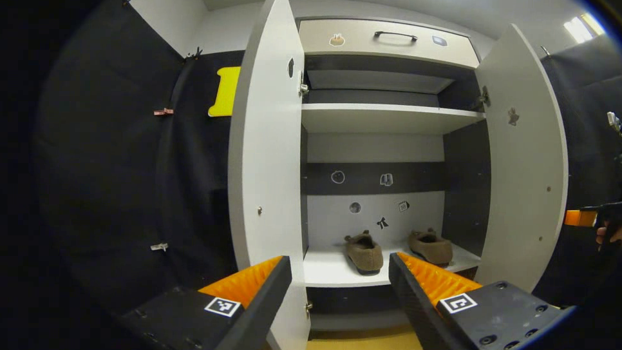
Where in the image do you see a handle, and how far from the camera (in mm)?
[395, 35], 406 mm

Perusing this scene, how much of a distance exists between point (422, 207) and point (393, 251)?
0.722 feet

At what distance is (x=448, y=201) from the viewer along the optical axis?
60.3 centimetres

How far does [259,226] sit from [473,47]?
764 mm

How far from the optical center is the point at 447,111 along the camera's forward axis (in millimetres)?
399

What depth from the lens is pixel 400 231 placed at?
0.663m

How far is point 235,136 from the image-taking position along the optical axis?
6.56 inches

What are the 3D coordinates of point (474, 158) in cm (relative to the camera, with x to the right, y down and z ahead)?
(45.9, -4.6, 44.8)

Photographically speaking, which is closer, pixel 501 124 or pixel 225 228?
pixel 501 124

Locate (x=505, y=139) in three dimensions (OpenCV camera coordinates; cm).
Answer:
(43.7, -8.3, 30.2)

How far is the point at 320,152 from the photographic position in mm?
697

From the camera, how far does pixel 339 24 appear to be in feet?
1.418

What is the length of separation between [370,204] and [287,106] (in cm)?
49.8

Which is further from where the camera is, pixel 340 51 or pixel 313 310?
pixel 313 310

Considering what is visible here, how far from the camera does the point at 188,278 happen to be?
31.23 inches

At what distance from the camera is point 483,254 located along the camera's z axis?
0.350m

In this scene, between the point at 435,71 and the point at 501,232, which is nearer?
the point at 501,232

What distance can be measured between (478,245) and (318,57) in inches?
28.80
